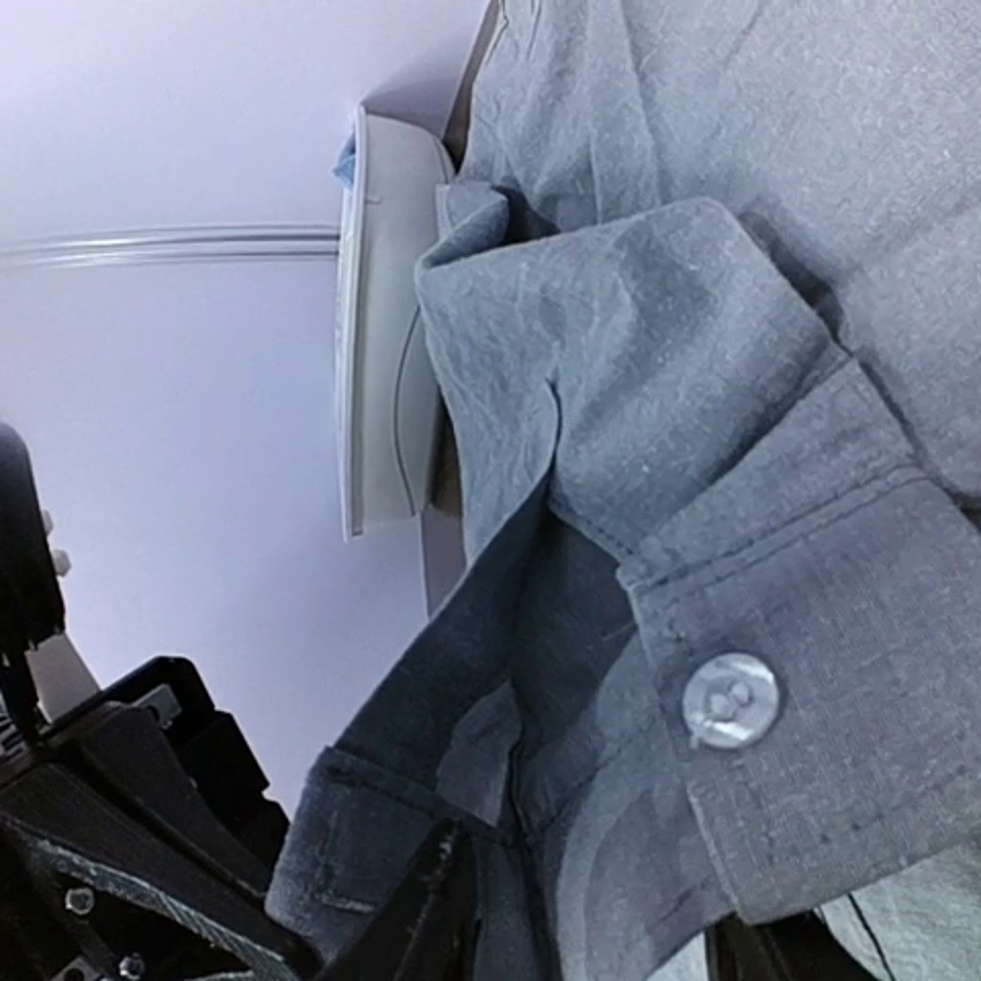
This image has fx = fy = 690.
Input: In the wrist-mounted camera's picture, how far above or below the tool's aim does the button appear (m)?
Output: 0.03 m up
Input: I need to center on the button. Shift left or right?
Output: Right
